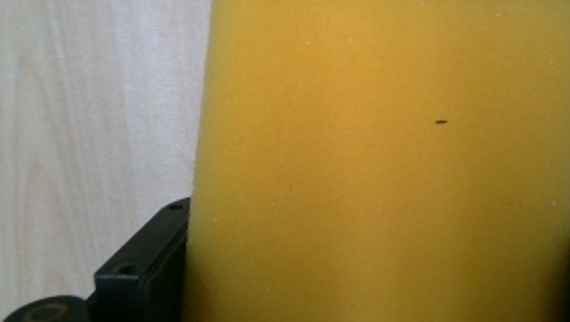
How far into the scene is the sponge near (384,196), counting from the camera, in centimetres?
6.1 cm.

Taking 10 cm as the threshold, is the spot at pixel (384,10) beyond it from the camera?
No.

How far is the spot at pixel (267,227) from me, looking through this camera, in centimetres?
6.2 cm.

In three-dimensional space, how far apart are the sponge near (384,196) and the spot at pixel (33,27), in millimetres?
168 mm.

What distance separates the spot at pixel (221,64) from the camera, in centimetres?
6.6 cm.

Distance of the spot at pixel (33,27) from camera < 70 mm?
No.

